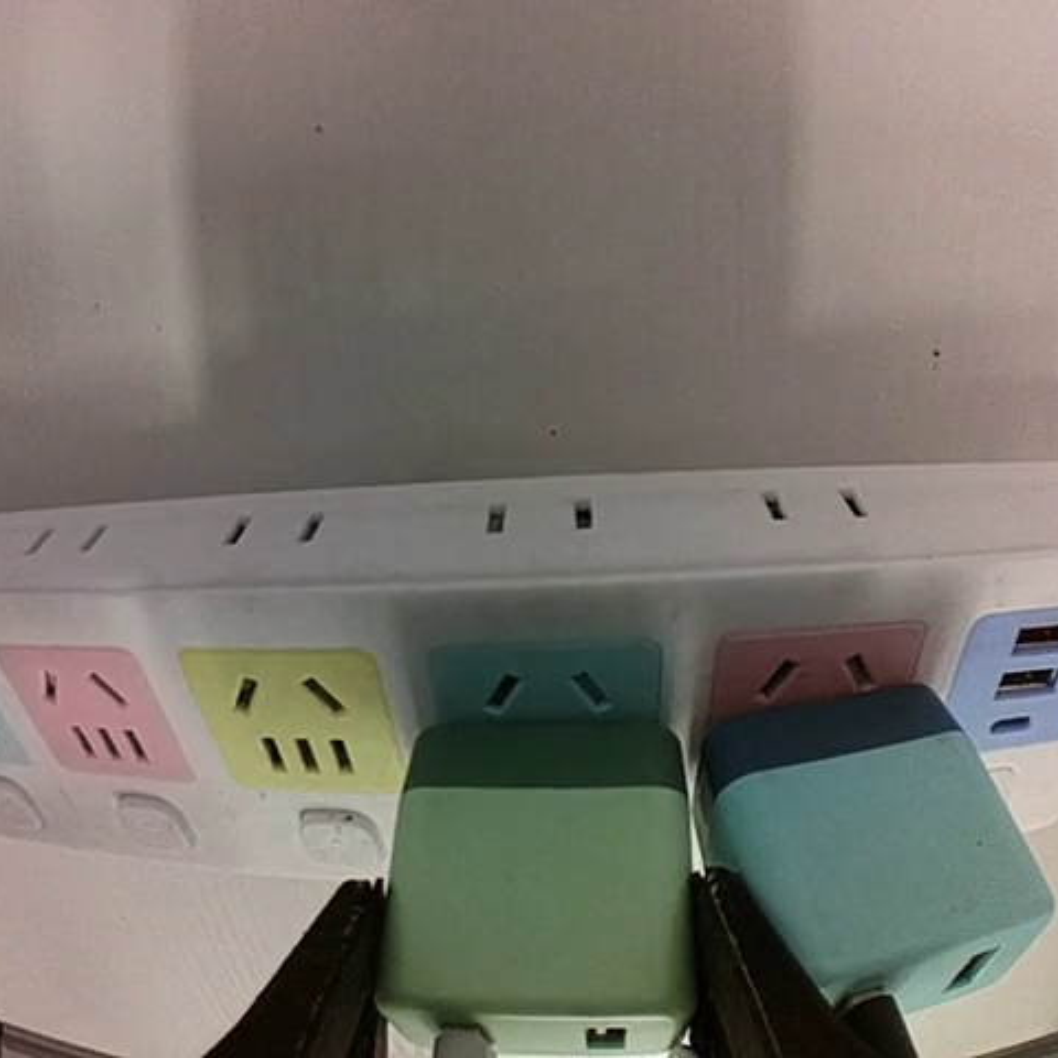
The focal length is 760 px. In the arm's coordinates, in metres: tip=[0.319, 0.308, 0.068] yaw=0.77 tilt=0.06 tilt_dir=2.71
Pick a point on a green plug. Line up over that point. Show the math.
Green plug: at (543, 860)
Going straight down, the gripper lands at: (532, 916)
Gap right in the picture ≈ 0.002 m
Gap up in the picture ≈ 0.012 m
Picture right, in the arm's axes = (cos(yaw), sin(yaw)) = (cos(0.77), sin(0.77)) = (0.718, 0.696)
Picture up, in the arm's axes = (-sin(yaw), cos(yaw)) = (-0.696, 0.718)
Move = gap right * picture right + gap up * picture up = 0.002 * (0.718, 0.696) + 0.012 * (-0.696, 0.718) = (-0.007, 0.010) m
Target = tip + move = (0.319, 0.308) + (-0.007, 0.010) = (0.312, 0.318) m
Length of the move = sqrt((-0.007)^2 + 0.010^2) = 0.012 m
Lined up already (within 0.02 m)? 0.012 < 0.02, so yes
